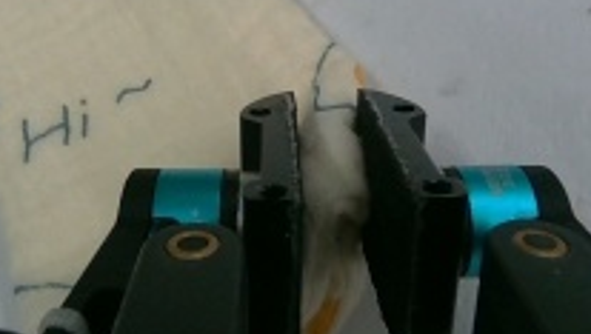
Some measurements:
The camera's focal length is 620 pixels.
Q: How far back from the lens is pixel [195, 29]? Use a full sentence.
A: Measured from the camera, pixel [195, 29] is 0.121m away.
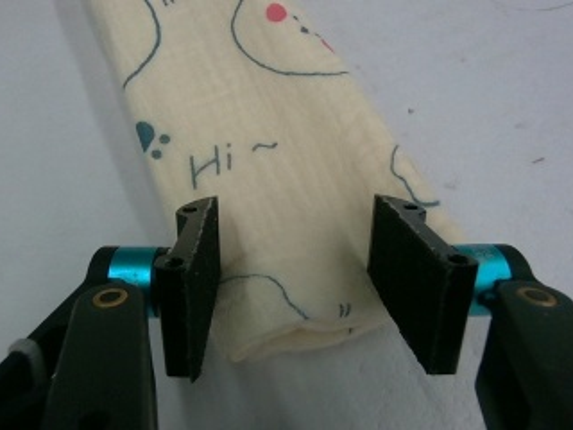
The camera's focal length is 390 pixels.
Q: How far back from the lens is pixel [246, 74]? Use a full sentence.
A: Measured from the camera, pixel [246, 74] is 0.129m away.
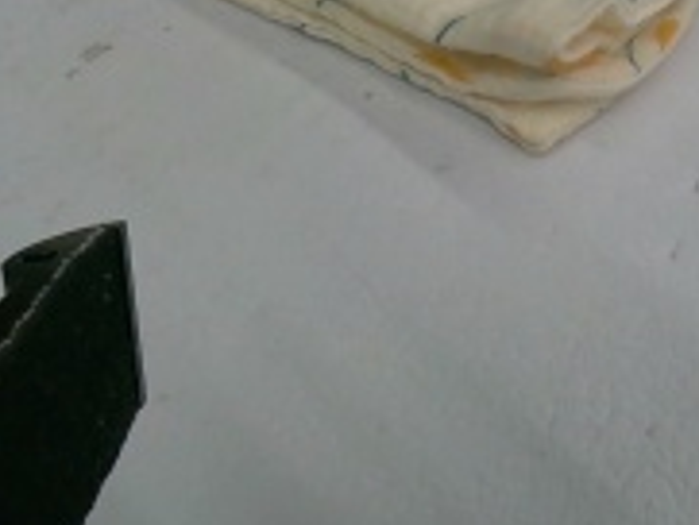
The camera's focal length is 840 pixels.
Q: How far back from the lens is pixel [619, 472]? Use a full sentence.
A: Measured from the camera, pixel [619, 472] is 0.145m away.
